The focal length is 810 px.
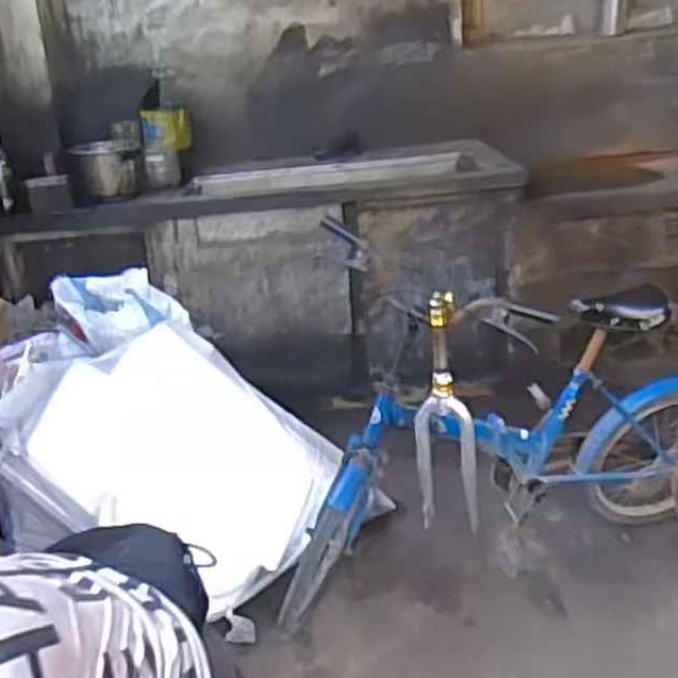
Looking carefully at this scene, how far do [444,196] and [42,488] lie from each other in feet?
5.416

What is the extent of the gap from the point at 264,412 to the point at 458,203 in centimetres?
107.2

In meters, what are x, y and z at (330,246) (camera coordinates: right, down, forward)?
(-0.031, -0.332, 2.886)

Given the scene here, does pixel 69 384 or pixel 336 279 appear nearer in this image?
pixel 69 384

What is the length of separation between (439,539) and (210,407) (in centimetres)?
77.7

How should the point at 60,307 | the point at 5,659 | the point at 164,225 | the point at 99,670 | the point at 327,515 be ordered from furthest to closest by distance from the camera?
the point at 164,225 → the point at 60,307 → the point at 327,515 → the point at 99,670 → the point at 5,659

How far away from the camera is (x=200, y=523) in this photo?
2263 millimetres

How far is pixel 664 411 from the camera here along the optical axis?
89.12 inches

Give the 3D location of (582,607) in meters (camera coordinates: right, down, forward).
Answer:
(0.634, 0.698, 2.176)

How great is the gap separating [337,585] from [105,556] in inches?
55.77

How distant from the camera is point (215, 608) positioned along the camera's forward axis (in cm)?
213.4

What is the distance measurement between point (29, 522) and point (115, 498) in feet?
0.822

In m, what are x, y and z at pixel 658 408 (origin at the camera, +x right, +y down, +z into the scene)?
(0.865, 0.186, 2.247)

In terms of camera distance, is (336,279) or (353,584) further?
(336,279)

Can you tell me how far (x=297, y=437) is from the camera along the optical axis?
7.827 ft

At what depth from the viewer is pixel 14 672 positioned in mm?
682

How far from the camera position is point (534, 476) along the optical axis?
7.295ft

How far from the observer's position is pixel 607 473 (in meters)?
2.300

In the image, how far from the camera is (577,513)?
94.65 inches

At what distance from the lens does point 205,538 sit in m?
2.262

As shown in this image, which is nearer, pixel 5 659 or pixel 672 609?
pixel 5 659

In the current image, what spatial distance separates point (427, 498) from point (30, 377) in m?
1.236

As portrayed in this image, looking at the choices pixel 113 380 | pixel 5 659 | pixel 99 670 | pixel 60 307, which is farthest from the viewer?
pixel 60 307
